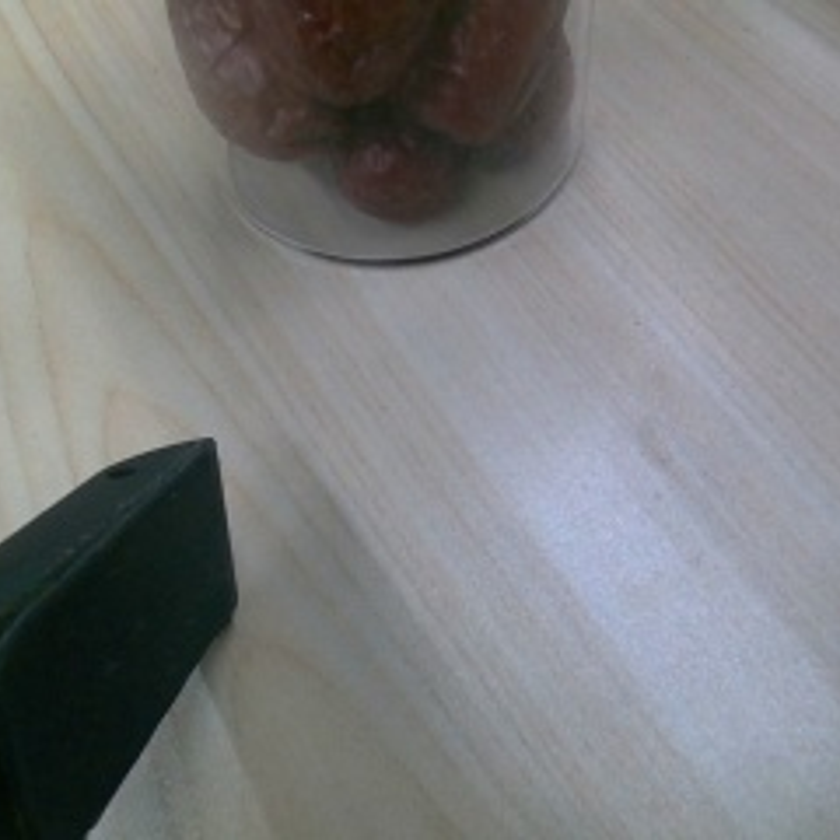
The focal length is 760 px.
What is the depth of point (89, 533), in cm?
6.4
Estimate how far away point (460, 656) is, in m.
0.093
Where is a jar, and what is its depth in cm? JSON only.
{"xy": [390, 106], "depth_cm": 10.0}
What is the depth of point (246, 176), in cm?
11.8
